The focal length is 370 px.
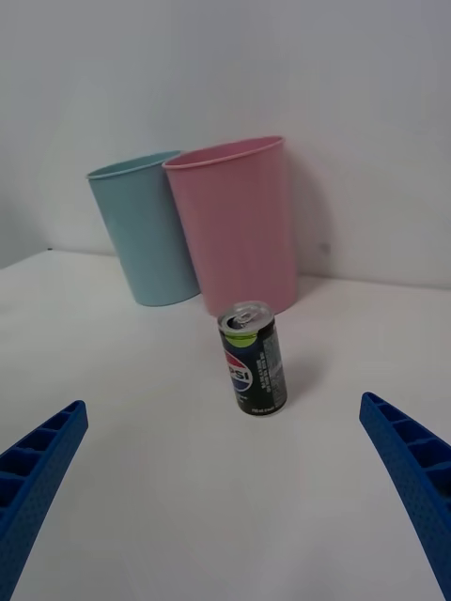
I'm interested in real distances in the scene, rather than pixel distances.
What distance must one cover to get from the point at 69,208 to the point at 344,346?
785 millimetres

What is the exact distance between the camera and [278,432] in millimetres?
343

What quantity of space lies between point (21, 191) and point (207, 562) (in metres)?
1.073

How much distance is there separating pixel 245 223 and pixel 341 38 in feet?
0.775

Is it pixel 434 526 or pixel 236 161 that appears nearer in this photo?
pixel 434 526

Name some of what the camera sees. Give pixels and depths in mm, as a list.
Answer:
- can [252,362]: 329 mm

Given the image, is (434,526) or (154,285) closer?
(434,526)

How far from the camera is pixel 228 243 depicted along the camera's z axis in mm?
469

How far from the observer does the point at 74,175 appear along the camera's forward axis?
84.6 centimetres

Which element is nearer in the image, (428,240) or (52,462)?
(52,462)

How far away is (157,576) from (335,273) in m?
0.461

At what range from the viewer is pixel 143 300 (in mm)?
631

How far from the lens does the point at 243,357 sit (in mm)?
328

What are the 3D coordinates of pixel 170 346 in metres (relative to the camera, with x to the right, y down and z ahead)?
(-0.070, 0.059, 0.510)

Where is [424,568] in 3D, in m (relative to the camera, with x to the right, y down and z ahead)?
(0.126, 0.165, 0.227)

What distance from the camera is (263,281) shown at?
497 millimetres

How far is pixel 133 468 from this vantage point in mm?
341

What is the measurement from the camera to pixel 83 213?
0.905 m
